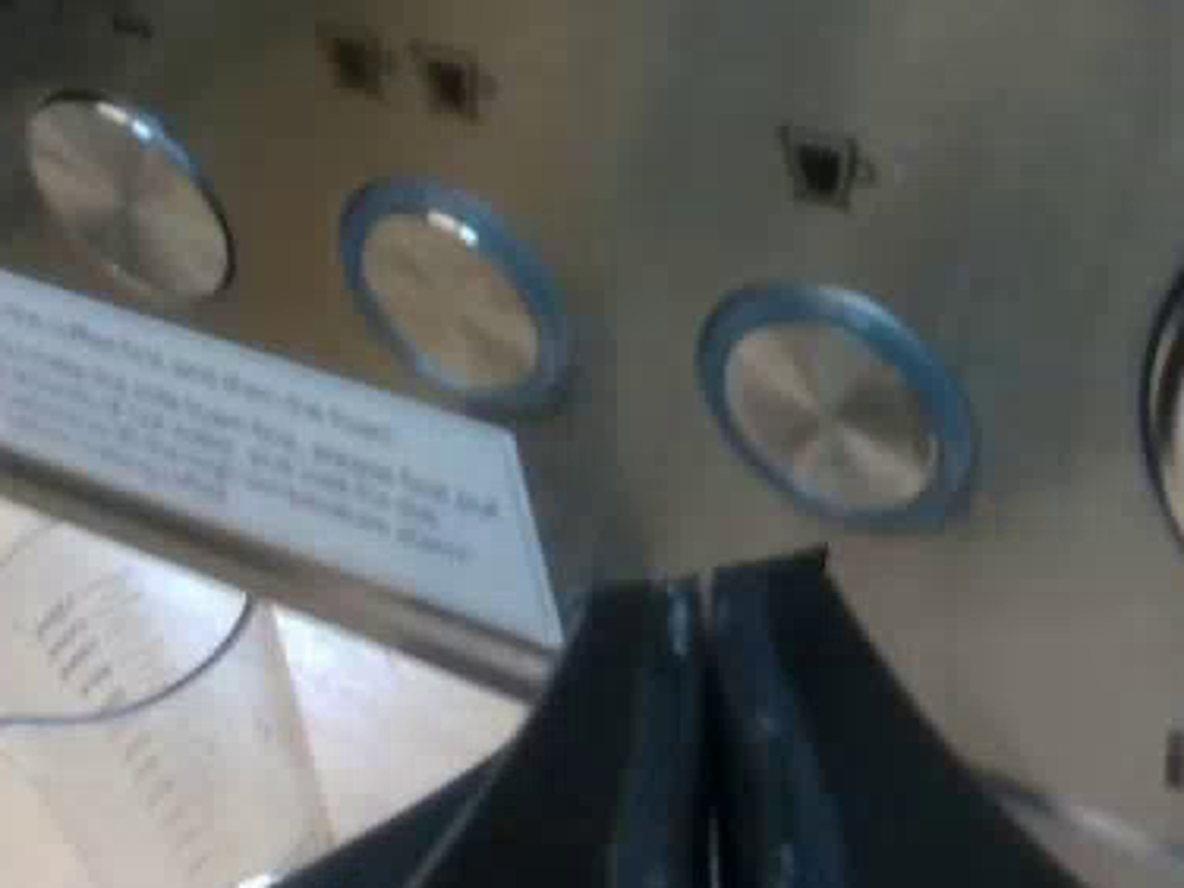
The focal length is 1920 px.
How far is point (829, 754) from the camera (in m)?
0.09
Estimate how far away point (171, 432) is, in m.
0.17
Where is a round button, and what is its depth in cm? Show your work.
Pixel: (124, 190)
Edge pixels: (40, 107), (219, 285)
Size in the image = sqrt((219 - 40)**2 + (285 - 107)**2) = 252 px
Actual size ~ 1.9 cm
Depth = focal length * actual size / size in the image = 1920 * 1.9 / 252 = 14.5 cm
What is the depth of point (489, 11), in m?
0.12
